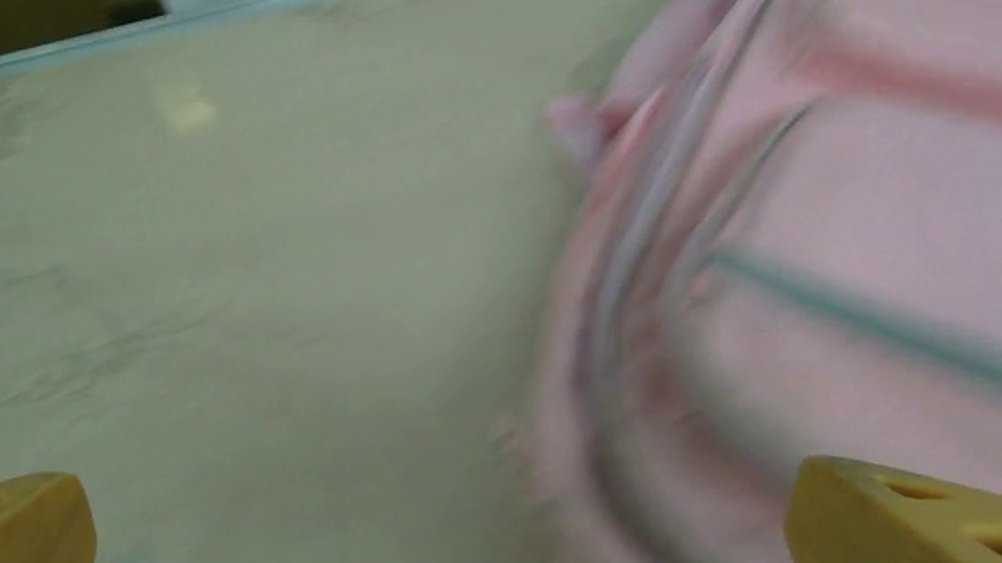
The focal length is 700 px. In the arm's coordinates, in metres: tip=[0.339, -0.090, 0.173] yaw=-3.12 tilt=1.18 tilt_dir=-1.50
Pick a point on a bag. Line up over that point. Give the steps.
Bag: pixel (789, 265)
Spot straight below the gripper: below the picture
Offset right in the picture ≈ 0.093 m
Offset up in the picture ≈ 0.088 m
Picture right, in the arm's axes = (cos(yaw), sin(yaw)) = (cos(-3.12), sin(-3.12)) = (-1.000, -0.022)
Picture up, in the arm's axes = (-sin(yaw), cos(yaw)) = (0.022, -1.000)
Move = offset right × picture right + offset up × picture up = 0.093 × (-1.000, -0.022) + 0.088 × (0.022, -1.000) = (-0.091, -0.090) m
Target = tip + move = (0.339, -0.090) + (-0.091, -0.090) = (0.248, -0.180) m
Distance to move = √((-0.091)² + (-0.090)²) = 0.128 m
Lined up to begin with (within 0.02 m)? 0.128 ≥ 0.02, so no
